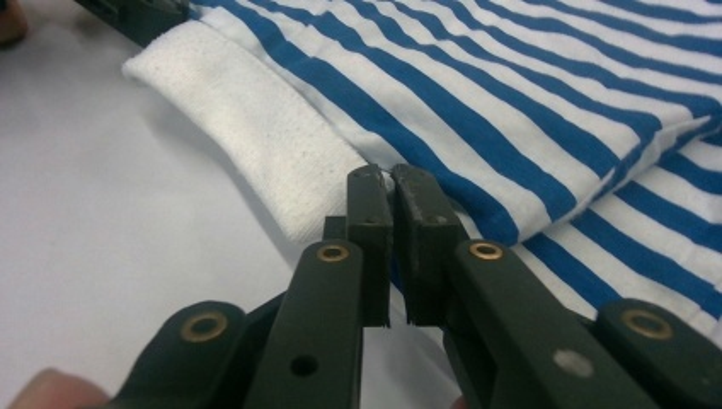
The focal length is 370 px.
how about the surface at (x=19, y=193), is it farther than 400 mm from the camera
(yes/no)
no
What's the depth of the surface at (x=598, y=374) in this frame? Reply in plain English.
Roughly 45 mm.
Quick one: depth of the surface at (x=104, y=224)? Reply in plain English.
Around 137 mm.
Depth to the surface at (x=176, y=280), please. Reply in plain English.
Looks like 123 mm.
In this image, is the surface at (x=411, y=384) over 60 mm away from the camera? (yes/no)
yes
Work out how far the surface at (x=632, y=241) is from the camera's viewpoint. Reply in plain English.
Looks like 100 mm.
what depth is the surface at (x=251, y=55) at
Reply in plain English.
Around 127 mm.
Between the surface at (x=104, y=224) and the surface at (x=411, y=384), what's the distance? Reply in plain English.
Around 122 mm.
